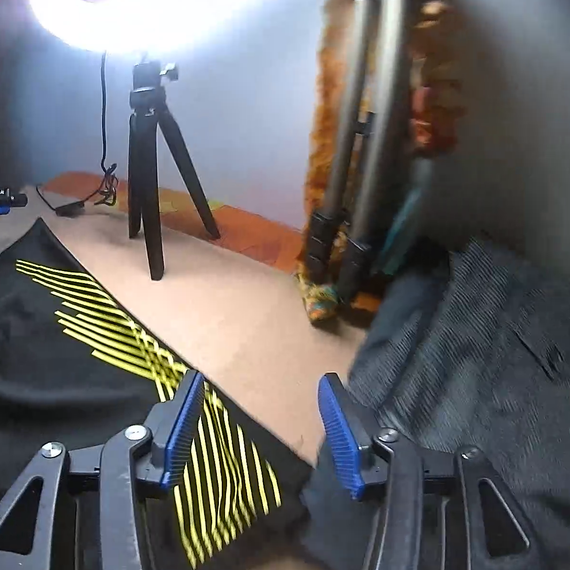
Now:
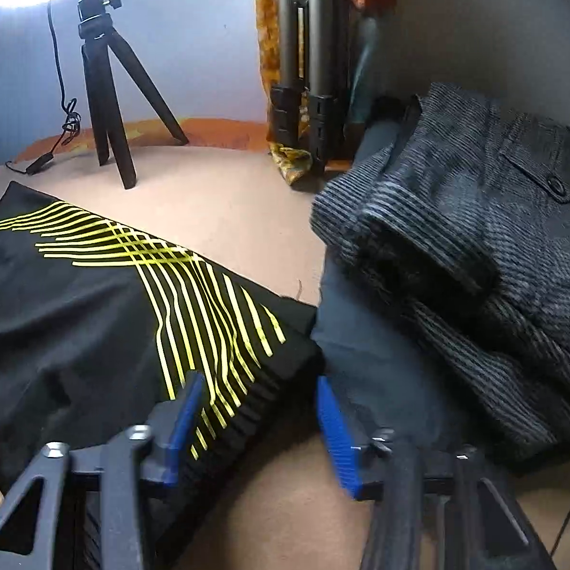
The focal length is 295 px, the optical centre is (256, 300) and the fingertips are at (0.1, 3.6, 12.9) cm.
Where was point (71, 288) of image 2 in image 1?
[88, 381]
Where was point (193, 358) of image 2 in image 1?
[202, 491]
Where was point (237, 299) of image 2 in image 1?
[246, 453]
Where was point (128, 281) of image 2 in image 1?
[145, 400]
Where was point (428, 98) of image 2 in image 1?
[462, 264]
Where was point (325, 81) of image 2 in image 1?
[368, 223]
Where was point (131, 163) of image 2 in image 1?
[161, 251]
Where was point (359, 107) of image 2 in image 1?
[394, 255]
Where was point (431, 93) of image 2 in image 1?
[466, 257]
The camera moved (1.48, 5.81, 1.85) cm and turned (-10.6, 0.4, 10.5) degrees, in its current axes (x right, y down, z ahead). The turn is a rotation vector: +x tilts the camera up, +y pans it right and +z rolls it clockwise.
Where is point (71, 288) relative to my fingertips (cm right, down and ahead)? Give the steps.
Same point in image 1: (88, 381)
Lens distortion: too large to triangulate
Depth: about 18.2 cm
Right of the camera: about -13.4 cm
Down from the camera: about -0.9 cm
Offset = (right, down, depth) - fingertips = (-13.4, -0.9, 18.2) - (0.1, 3.6, 12.9) = (-13.5, -4.5, 5.3) cm
Between the fingers? no
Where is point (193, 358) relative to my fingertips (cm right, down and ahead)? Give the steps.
Same point in image 1: (202, 491)
Lens distortion: too large to triangulate
Depth: about 13.7 cm
Right of the camera = (x - centre x) * depth / focal length = (193 - 256) * 13.7 / 295 = -2.9 cm
Down from the camera = (y - centre y) * depth / focal length = (358 - 300) * 13.7 / 295 = 2.7 cm
Offset = (right, down, depth) - fingertips = (-2.9, 2.7, 13.7) - (0.1, 3.6, 12.9) = (-3.0, -0.9, 0.8) cm
Between the fingers? maybe
